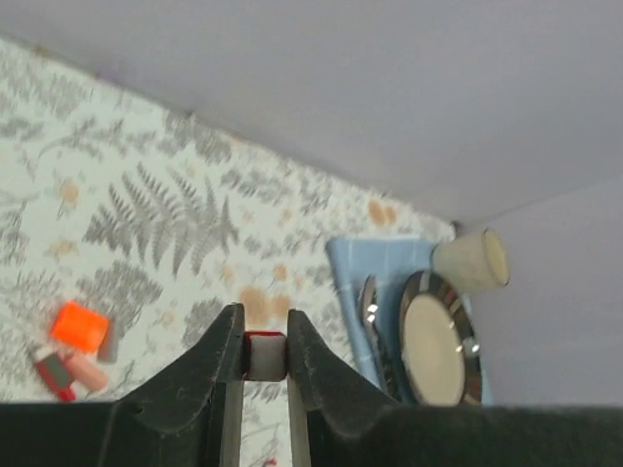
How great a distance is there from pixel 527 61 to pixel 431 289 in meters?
0.326

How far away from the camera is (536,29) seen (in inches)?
17.19

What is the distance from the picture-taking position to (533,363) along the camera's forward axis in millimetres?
808

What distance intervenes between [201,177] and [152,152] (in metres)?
0.053

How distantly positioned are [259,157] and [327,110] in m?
0.087

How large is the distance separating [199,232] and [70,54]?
0.582ft

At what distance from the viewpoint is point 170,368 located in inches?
3.61

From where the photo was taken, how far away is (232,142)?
0.505 m

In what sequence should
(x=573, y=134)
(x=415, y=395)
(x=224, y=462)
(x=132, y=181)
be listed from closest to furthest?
(x=224, y=462) → (x=132, y=181) → (x=415, y=395) → (x=573, y=134)

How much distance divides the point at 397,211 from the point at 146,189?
0.429 m

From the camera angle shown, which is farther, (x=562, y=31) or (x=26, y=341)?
(x=562, y=31)

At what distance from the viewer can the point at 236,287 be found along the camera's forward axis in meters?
0.448

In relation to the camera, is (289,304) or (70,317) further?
(289,304)

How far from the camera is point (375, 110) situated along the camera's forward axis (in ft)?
1.722

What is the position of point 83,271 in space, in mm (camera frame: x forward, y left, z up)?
(338, 164, -27)

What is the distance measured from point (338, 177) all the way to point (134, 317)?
0.360 meters

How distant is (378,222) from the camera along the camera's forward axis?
687 mm

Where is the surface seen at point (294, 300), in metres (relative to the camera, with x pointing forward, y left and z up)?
(0.504, 0.019, -0.069)

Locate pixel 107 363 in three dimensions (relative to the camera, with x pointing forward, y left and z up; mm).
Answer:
(331, 144, -92)

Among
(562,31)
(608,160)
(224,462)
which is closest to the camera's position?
(224,462)

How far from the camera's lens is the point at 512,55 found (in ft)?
1.531

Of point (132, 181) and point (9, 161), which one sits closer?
point (9, 161)

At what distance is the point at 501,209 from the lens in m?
0.872
